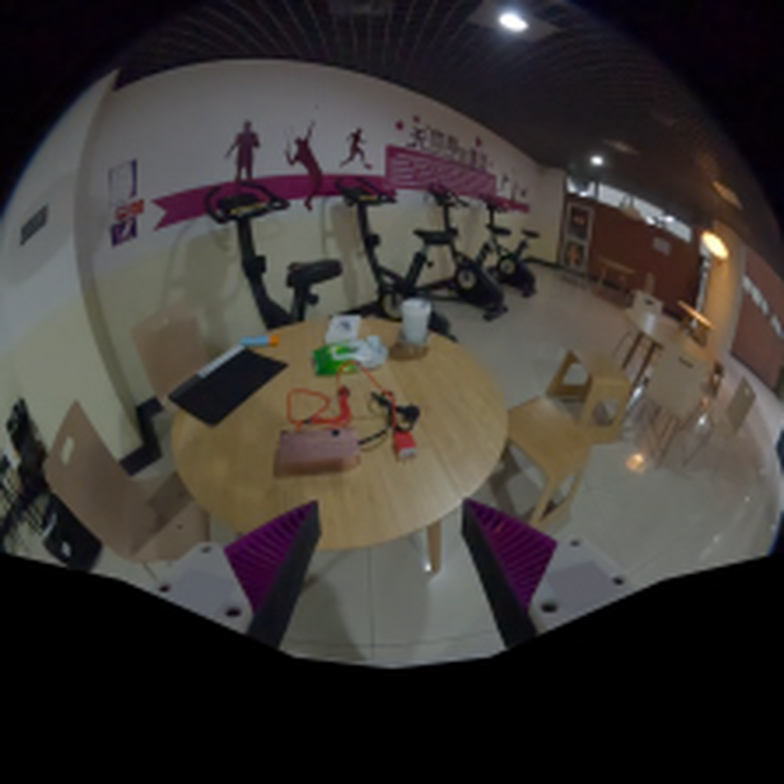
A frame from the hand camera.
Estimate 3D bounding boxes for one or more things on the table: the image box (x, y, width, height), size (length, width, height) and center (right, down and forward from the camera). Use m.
1. pink case: [276, 427, 84, 49], [0.164, 0.080, 0.033], [-0.146, 0.124, 0.590] m
2. red charger: [396, 430, 20, 28], [0.048, 0.038, 0.019], [0.028, 0.112, 0.627] m

